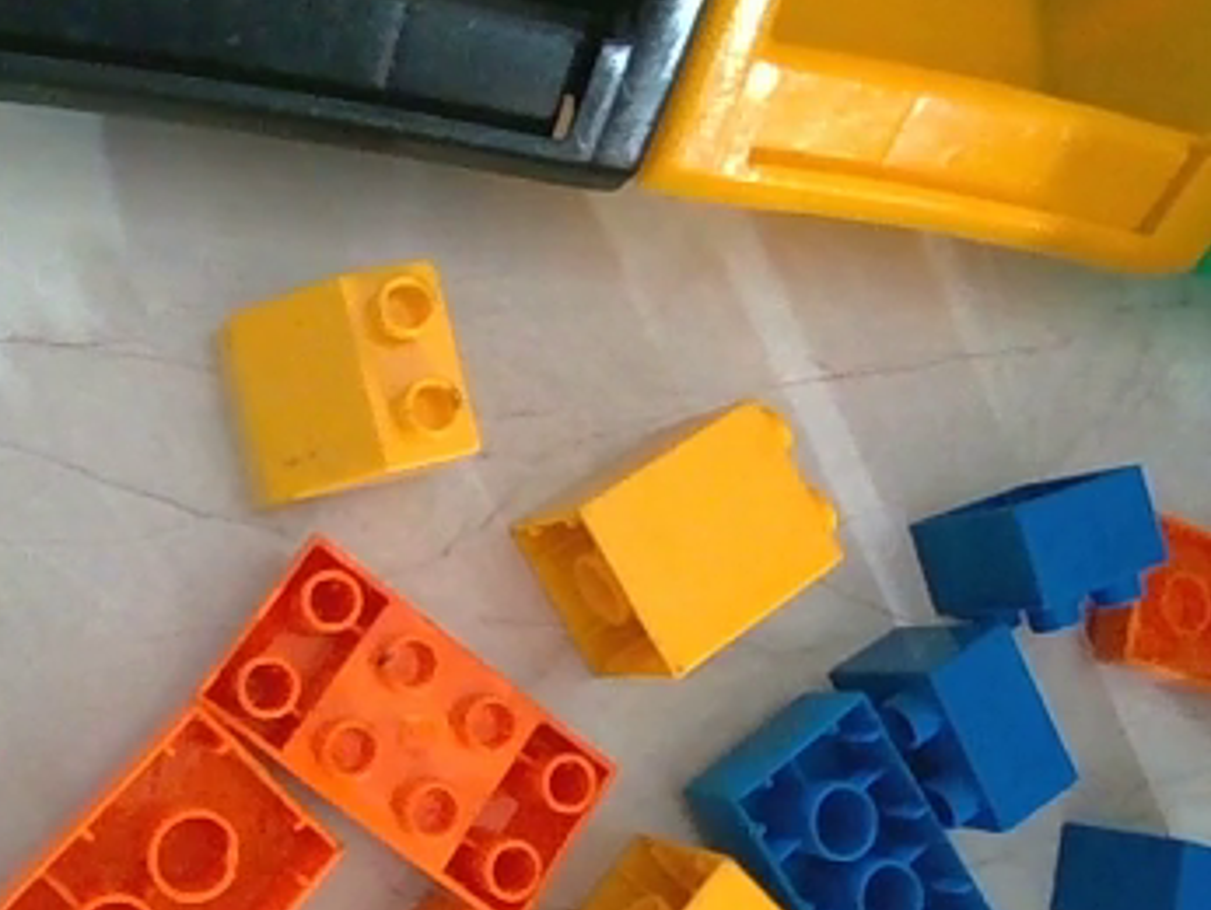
the studded orange brick at (344,687) estimated length - 61 millimeters
width of the studded orange brick at (344,687) in scene - 31 millimeters
the studded orange brick at (344,687) depth value - 212 millimeters
